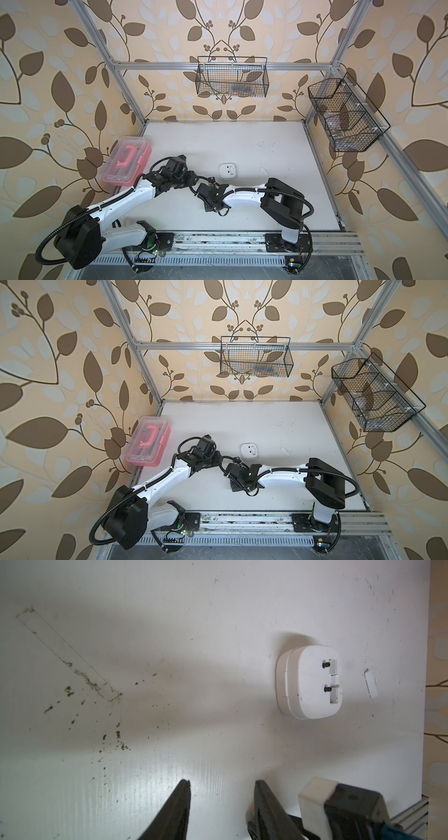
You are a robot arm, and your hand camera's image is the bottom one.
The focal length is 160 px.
State the lateral offset of the battery slot uncovered at (334, 695) with respect to the gripper tips. Use inches. Answer in JSON. Count right as positive. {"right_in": 6.1}
What direction, left or right, puts the gripper in line with the small white slot cover at (370, 683)? Answer in JSON. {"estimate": "right"}
What forward advance puts the fingertips level with the battery slot uncovered at (334, 695), in inches? Answer in JSON. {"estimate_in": 5.2}
How much approach distance remains between the fingertips and the small white slot cover at (370, 683), in inches? Answer in JSON. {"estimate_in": 9.4}
